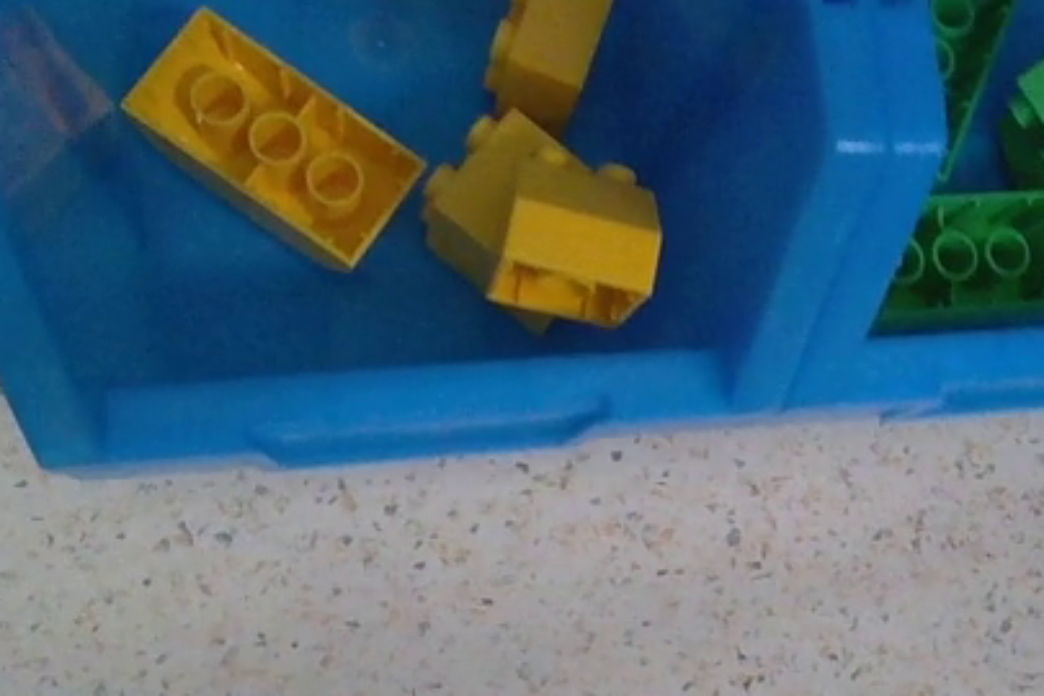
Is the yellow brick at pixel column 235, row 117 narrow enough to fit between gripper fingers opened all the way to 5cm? Yes
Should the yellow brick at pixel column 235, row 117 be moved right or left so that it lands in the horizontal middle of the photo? right
